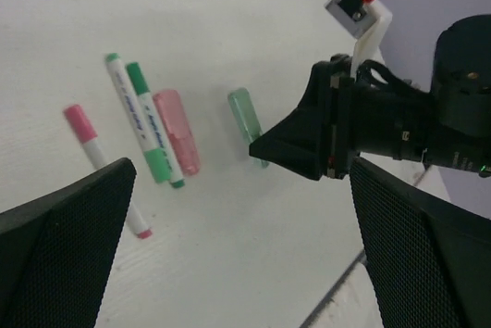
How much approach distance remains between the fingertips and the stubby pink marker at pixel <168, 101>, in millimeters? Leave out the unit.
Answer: 163
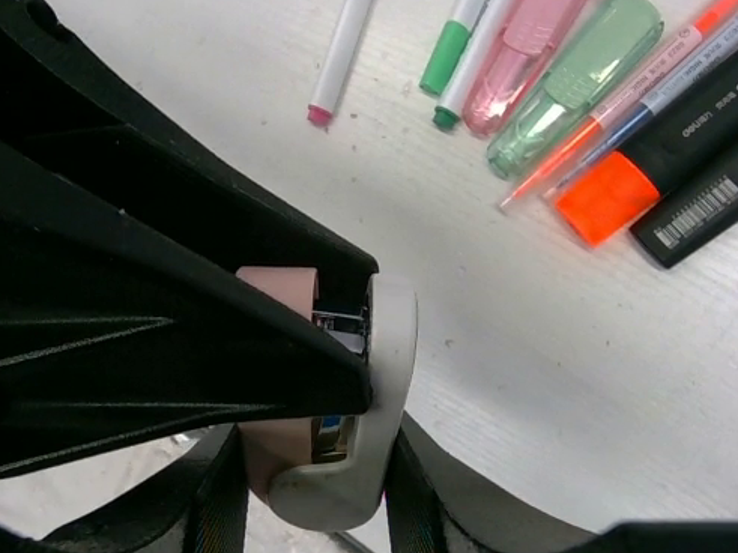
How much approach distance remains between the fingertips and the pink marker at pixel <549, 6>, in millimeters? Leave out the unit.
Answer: 184
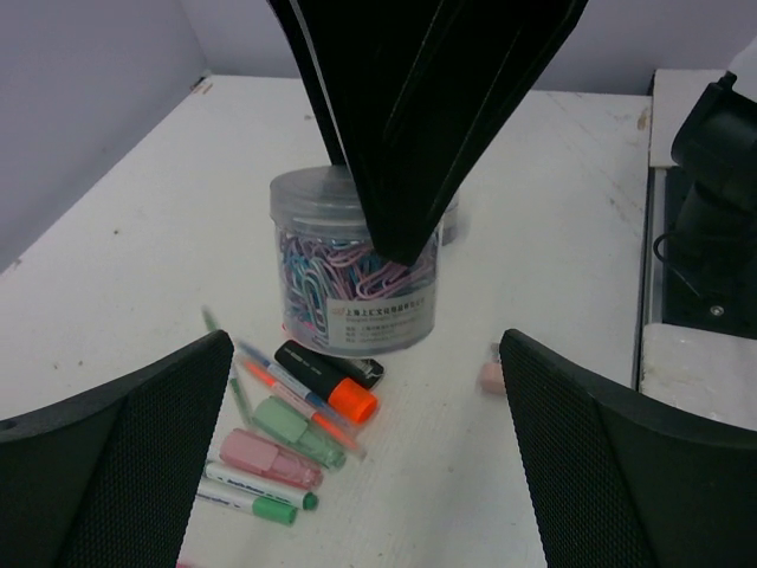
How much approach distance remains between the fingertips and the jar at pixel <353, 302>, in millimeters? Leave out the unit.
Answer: 11
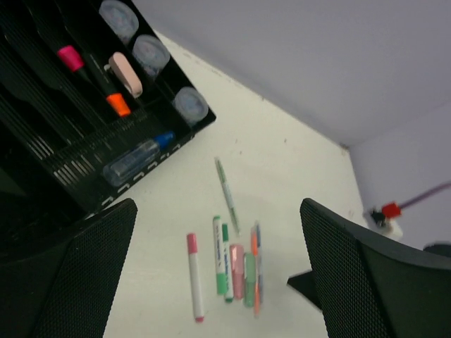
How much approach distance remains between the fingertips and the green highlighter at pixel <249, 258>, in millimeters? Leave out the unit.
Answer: 121
